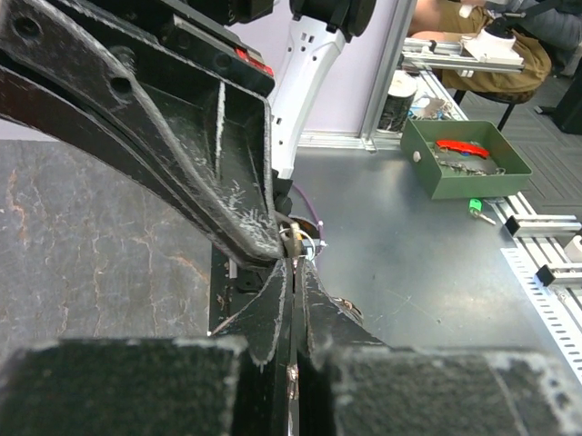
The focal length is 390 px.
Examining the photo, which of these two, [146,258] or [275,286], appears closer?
[275,286]

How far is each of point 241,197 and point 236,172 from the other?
0.01 m

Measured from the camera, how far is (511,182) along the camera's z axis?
0.74m

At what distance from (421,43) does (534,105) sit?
2.25 m

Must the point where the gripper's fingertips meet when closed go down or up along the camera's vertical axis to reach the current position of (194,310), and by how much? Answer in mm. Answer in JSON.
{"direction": "down", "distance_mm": 105}

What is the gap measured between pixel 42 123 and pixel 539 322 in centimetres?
66.6

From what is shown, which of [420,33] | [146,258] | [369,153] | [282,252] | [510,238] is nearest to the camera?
[282,252]

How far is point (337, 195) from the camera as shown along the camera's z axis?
2.379 feet

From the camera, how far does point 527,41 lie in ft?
4.24

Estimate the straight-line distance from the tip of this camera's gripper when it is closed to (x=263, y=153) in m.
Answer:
0.05

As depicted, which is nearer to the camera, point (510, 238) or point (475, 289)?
point (475, 289)

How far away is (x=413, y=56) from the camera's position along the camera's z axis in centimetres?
115.4

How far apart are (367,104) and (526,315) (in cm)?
48.7

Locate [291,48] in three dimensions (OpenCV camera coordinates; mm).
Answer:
(1, -208, 481)

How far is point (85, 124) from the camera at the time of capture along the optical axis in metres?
0.15

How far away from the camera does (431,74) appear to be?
114.7cm

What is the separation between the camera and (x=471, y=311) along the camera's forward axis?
22.81 inches

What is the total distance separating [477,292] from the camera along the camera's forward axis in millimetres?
605

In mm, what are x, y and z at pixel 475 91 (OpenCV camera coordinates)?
(696, -480, 1461)

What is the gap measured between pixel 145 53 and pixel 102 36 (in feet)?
0.05

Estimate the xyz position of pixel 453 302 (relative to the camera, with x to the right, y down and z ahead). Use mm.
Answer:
(245, 128, 586)

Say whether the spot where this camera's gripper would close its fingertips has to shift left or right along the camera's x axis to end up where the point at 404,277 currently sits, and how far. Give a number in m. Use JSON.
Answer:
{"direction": "right", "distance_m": 0.175}

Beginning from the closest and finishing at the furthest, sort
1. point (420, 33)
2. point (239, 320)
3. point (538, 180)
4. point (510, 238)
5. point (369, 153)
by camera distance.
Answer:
point (239, 320)
point (510, 238)
point (369, 153)
point (420, 33)
point (538, 180)

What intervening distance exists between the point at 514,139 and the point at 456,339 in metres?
2.45

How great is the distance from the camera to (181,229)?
2.047 feet

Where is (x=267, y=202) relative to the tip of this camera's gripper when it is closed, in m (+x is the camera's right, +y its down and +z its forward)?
(-0.011, -0.025, 0.009)

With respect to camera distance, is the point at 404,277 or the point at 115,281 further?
the point at 404,277
